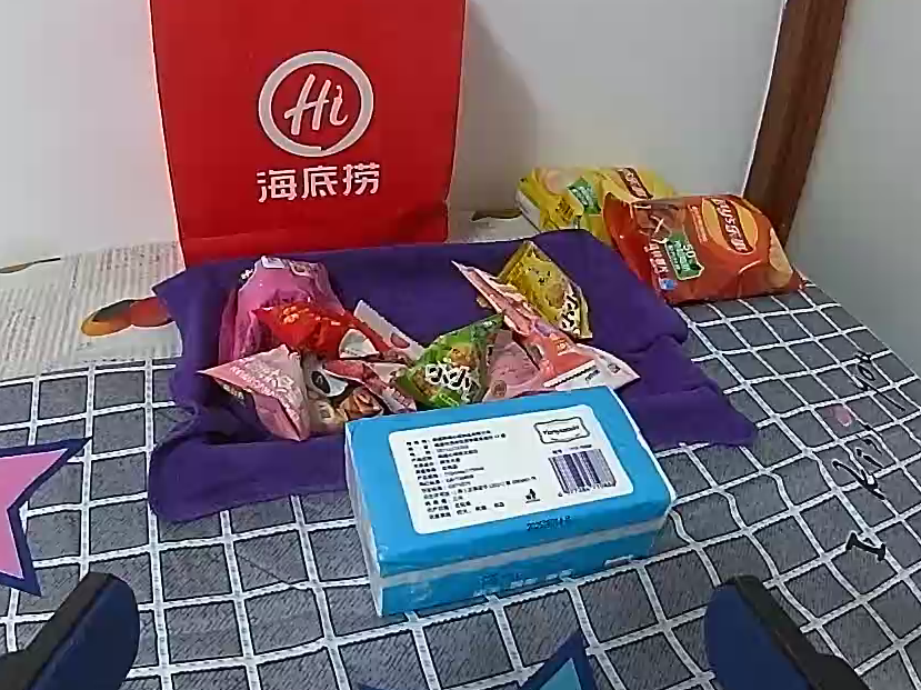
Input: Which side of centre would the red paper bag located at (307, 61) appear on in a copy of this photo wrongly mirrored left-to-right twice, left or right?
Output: left
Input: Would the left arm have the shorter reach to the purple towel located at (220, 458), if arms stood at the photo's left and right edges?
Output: yes
